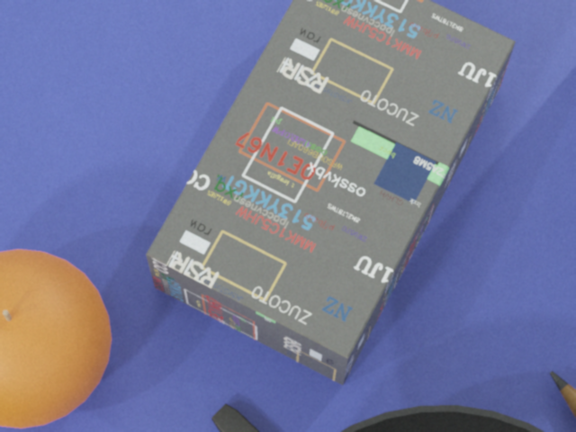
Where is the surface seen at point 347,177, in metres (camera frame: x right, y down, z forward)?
(0.027, -0.017, 0.763)

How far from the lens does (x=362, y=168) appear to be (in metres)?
0.76

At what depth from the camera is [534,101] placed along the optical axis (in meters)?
0.84

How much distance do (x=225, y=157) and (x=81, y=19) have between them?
0.446 feet

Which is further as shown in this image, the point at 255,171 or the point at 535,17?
the point at 535,17

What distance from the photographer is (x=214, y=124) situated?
83.4cm

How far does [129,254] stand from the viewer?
813 mm

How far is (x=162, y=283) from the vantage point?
78.9 centimetres

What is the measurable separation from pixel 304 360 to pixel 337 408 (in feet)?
0.09

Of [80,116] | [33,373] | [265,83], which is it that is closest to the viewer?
[33,373]

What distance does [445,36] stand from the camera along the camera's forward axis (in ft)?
2.57

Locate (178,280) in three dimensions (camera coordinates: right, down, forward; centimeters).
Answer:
(-5.0, 3.0, 76.6)

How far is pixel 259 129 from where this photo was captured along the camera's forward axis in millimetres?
770

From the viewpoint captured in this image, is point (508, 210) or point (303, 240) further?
point (508, 210)

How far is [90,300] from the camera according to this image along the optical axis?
74.8 cm

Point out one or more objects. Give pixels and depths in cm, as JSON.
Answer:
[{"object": "box", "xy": [328, 173], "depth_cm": 76.3}]

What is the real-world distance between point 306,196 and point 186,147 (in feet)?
0.31

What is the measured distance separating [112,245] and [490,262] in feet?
0.61
